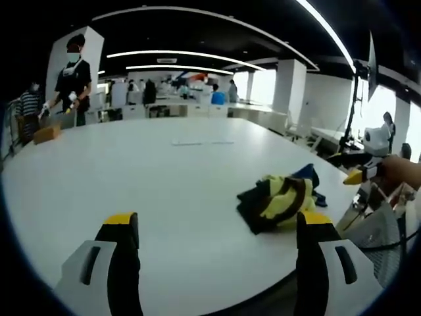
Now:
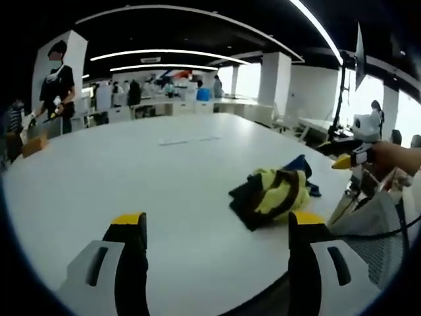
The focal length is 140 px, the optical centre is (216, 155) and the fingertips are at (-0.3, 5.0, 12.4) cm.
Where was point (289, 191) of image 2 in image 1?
[295, 199]
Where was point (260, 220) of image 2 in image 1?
[264, 225]
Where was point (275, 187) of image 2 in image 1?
[282, 194]
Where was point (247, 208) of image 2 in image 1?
[253, 212]
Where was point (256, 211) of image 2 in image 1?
[261, 216]
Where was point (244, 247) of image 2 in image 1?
[247, 249]
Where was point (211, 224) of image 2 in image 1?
[217, 225]
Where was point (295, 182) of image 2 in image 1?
[301, 190]
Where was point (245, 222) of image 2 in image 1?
[249, 226]
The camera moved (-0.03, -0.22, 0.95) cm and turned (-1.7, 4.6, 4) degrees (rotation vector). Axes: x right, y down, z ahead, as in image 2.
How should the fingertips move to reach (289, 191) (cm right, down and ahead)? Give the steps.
Match in image 1: (295, 199)
Lens distortion: too large to triangulate
Depth by eye ≈ 23.1 cm
Right of the camera ≈ 13.8 cm
Down from the camera ≈ 6.8 cm
From the fingertips = (right, down, depth) - fingertips = (13.8, 6.8, 23.1) - (-0.3, 5.0, 12.4) = (14.1, 1.8, 10.7) cm
Between the fingers? no
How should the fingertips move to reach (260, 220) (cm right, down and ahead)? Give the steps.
Match in image 1: (264, 225)
Lens distortion: too large to triangulate
Depth by eye ≈ 24.2 cm
Right of the camera ≈ 8.5 cm
Down from the camera ≈ 12.7 cm
From the fingertips = (right, down, depth) - fingertips = (8.5, 12.7, 24.2) - (-0.3, 5.0, 12.4) = (8.8, 7.7, 11.8) cm
Between the fingers? no
